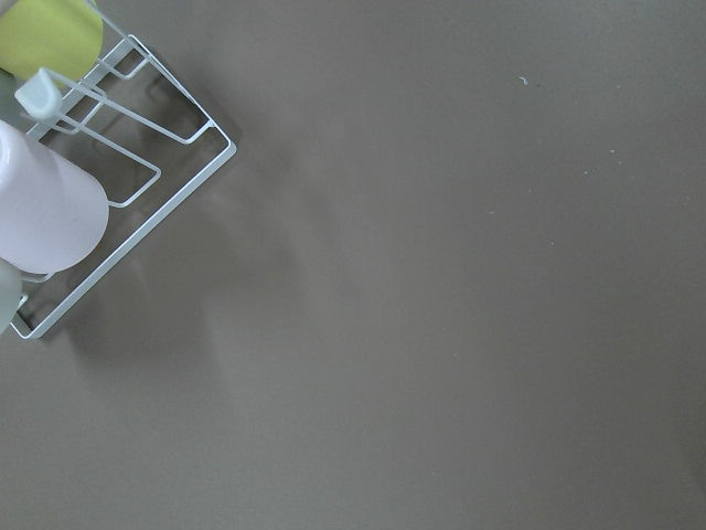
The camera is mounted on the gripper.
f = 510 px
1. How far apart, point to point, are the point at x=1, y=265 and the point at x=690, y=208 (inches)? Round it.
Roughly 18 inches in a straight line.
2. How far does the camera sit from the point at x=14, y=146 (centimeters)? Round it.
26 centimeters, roughly.
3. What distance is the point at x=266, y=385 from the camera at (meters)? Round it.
Somewhere near 0.39 meters.
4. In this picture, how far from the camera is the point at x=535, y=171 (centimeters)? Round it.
Maybe 38 centimeters.
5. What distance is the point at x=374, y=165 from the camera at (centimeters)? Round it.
That's 40 centimeters.
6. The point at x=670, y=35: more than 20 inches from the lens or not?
No.
